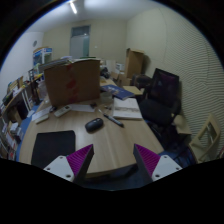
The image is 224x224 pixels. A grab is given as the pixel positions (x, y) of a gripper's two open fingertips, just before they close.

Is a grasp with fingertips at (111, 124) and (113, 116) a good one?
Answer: No

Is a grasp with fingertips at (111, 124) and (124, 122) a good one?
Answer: Yes

